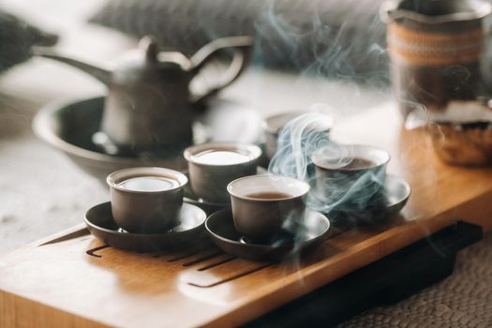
Determine the physical width of the dark ceramic cup at [146, 199]. Tell me briefly.
Answer: About 2.3 inches.
From the image, estimate how long the teapot lid really is. Tell me briefly.
Answer: Maybe 3.0 inches.
The ceramic saucer at [265, 250] — real length? Answer in a sentence.
Answer: I'd put the ceramic saucer at [265, 250] at 3.6 inches.
